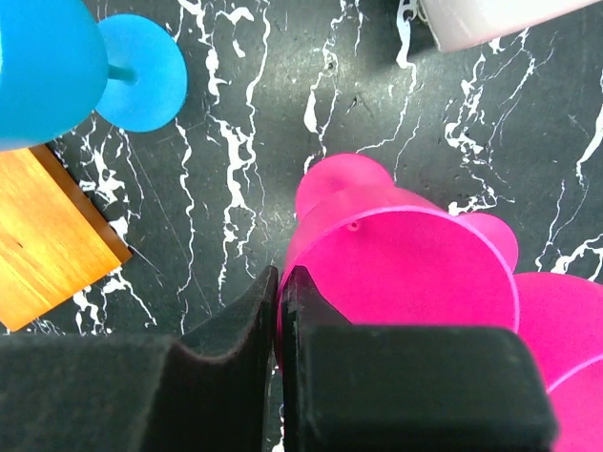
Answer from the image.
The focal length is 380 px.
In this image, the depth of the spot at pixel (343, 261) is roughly 7.9 inches.
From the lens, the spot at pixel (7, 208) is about 10.5 inches away.
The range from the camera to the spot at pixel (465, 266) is 6.2 inches.
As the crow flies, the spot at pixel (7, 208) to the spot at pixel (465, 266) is 11.9 inches.
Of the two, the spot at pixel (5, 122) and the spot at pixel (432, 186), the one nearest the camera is the spot at pixel (5, 122).
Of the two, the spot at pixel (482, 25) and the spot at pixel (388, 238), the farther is the spot at pixel (388, 238).
